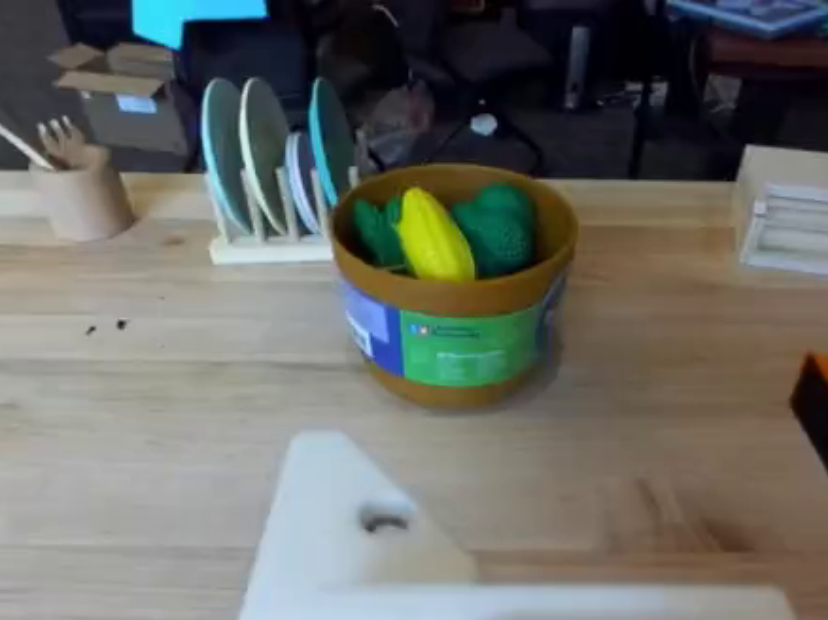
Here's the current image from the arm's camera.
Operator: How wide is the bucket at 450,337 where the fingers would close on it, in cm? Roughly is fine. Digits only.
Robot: 12
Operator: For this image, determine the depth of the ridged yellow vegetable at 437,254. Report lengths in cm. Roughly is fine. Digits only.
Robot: 36
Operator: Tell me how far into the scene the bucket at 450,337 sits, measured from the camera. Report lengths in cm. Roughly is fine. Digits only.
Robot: 36
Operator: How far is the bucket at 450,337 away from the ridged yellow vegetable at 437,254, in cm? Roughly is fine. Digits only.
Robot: 5
